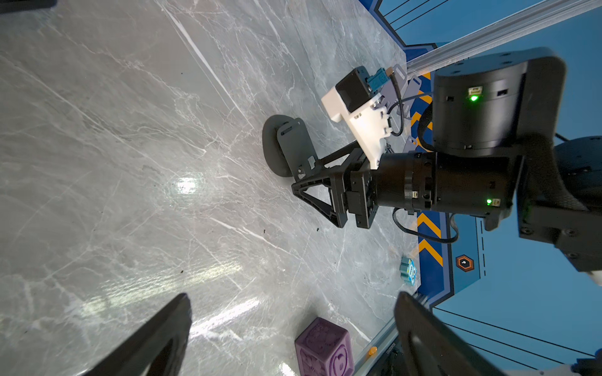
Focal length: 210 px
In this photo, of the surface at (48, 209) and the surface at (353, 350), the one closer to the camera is the surface at (48, 209).
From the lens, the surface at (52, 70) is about 14.9 centimeters away.
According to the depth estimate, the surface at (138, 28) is 18.6 centimeters from the camera.
